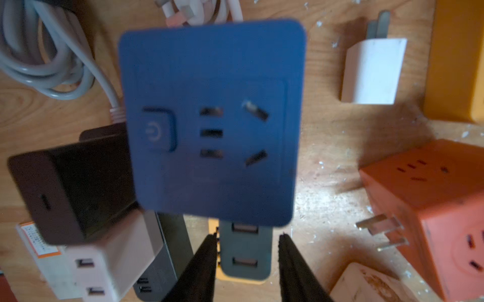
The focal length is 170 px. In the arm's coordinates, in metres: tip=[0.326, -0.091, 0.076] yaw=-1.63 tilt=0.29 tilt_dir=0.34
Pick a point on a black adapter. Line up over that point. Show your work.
Black adapter: pixel (70, 190)
Where the gripper would land: (244, 241)
Error right in the image ≈ -0.082 m
Error up in the image ≈ 0.033 m
Image right, in the arm's axes = (cos(yaw), sin(yaw)) = (cos(-1.63), sin(-1.63)) = (-0.059, -0.998)
Image up, in the arm's axes = (-sin(yaw), cos(yaw)) = (0.998, -0.059)
Move = error right × image right + error up × image up = -0.082 × (-0.059, -0.998) + 0.033 × (0.998, -0.059) = (0.038, 0.080) m
Target = tip + move = (0.326, -0.091) + (0.038, 0.080) = (0.364, -0.011) m
Length of the move = √(0.038² + 0.080²) = 0.089 m
Already lined up (within 0.02 m)? 0.089 ≥ 0.02, so no
